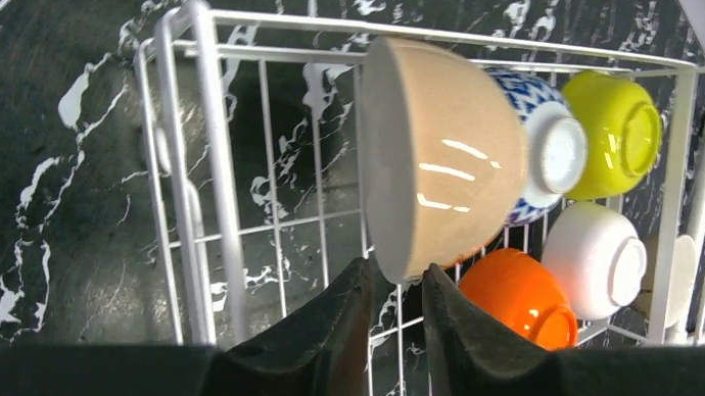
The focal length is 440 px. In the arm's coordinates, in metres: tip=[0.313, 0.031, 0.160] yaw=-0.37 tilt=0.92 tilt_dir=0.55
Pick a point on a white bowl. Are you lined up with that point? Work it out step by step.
White bowl: at (595, 255)
Where the gripper would land if lowered vertically: (245, 206)
Offset right in the picture ≈ 0.252 m
Offset up in the picture ≈ -0.056 m
Picture right, in the arm's axes = (cos(yaw), sin(yaw)) = (cos(-0.37), sin(-0.37)) = (0.932, -0.362)
Picture up, in the arm's axes = (-sin(yaw), cos(yaw)) = (0.362, 0.932)
Move = offset right × picture right + offset up × picture up = 0.252 × (0.932, -0.362) + (-0.056) × (0.362, 0.932) = (0.215, -0.143) m
New position = tip + move = (0.313, 0.031) + (0.215, -0.143) = (0.528, -0.112) m
Length of the move = √(0.215² + (-0.143)²) = 0.258 m
Lined up (within 0.02 m)? 0.258 ≥ 0.02, so no
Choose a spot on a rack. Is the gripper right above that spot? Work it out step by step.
Rack: at (194, 18)
Where the gripper would land if lowered vertically: (245, 206)
Offset right in the picture ≈ -0.055 m
Offset up in the picture ≈ 0.073 m
Picture right, in the arm's axes = (cos(yaw), sin(yaw)) = (cos(-0.37), sin(-0.37)) = (0.932, -0.362)
Picture up, in the arm's axes = (-sin(yaw), cos(yaw)) = (0.362, 0.932)
Move = offset right × picture right + offset up × picture up = -0.055 × (0.932, -0.362) + 0.073 × (0.362, 0.932) = (-0.025, 0.088) m
New position = tip + move = (0.313, 0.031) + (-0.025, 0.088) = (0.288, 0.119) m
Length of the move = √((-0.025)² + 0.088²) = 0.091 m
Lined up (within 0.02 m)? 0.091 ≥ 0.02, so no
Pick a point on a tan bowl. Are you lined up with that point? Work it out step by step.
Tan bowl: at (443, 138)
Where the gripper would land if lowered vertically: (245, 206)
Offset right in the picture ≈ 0.033 m
Offset up in the picture ≈ 0.042 m
Picture right, in the arm's axes = (cos(yaw), sin(yaw)) = (cos(-0.37), sin(-0.37)) = (0.932, -0.362)
Picture up, in the arm's axes = (-sin(yaw), cos(yaw)) = (0.362, 0.932)
Move = offset right × picture right + offset up × picture up = 0.033 × (0.932, -0.362) + 0.042 × (0.362, 0.932) = (0.046, 0.027) m
New position = tip + move = (0.313, 0.031) + (0.046, 0.027) = (0.359, 0.058) m
Length of the move = √(0.046² + 0.027²) = 0.053 m
Lined up (within 0.02 m)? 0.053 ≥ 0.02, so no
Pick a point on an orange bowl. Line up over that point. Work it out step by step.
Orange bowl: at (507, 284)
Where the gripper would land if lowered vertically: (245, 206)
Offset right in the picture ≈ 0.151 m
Offset up in the picture ≈ -0.060 m
Picture right, in the arm's axes = (cos(yaw), sin(yaw)) = (cos(-0.37), sin(-0.37)) = (0.932, -0.362)
Picture up, in the arm's axes = (-sin(yaw), cos(yaw)) = (0.362, 0.932)
Move = offset right × picture right + offset up × picture up = 0.151 × (0.932, -0.362) + (-0.060) × (0.362, 0.932) = (0.119, -0.111) m
New position = tip + move = (0.313, 0.031) + (0.119, -0.111) = (0.432, -0.080) m
Length of the move = √(0.119² + (-0.111)²) = 0.163 m
Lined up before moving (within 0.02 m)? 0.163 ≥ 0.02, so no
